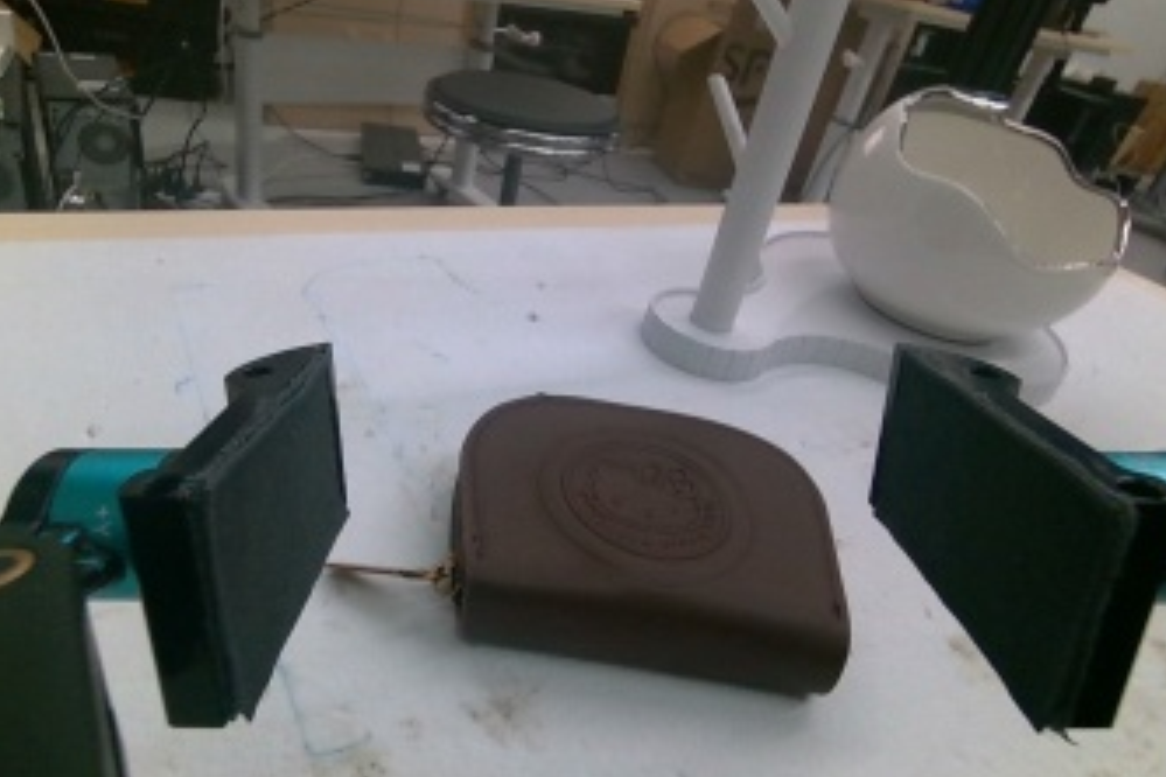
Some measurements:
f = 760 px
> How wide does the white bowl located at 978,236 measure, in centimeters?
12.7 cm
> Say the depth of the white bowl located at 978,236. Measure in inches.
13.0 in
